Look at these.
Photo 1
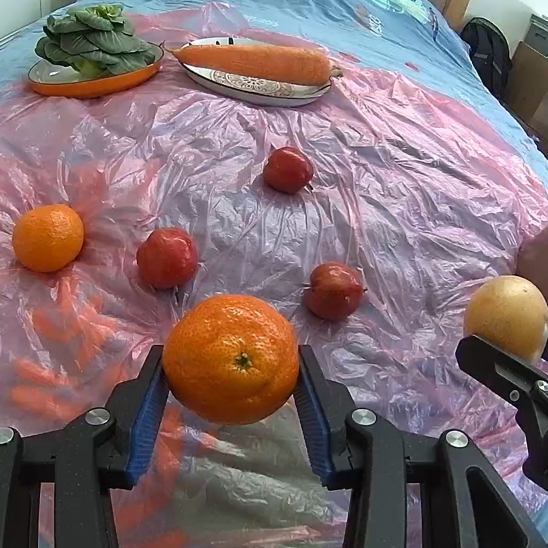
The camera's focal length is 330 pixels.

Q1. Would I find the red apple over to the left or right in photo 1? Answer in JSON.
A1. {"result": "left"}

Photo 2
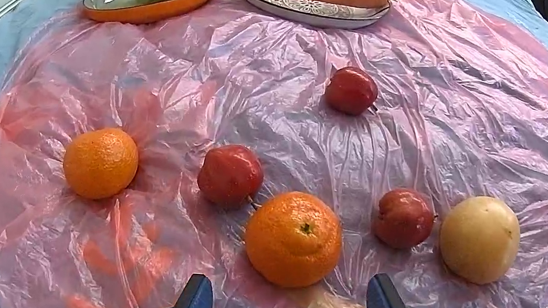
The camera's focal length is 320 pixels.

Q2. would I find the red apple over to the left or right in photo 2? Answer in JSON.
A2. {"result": "right"}

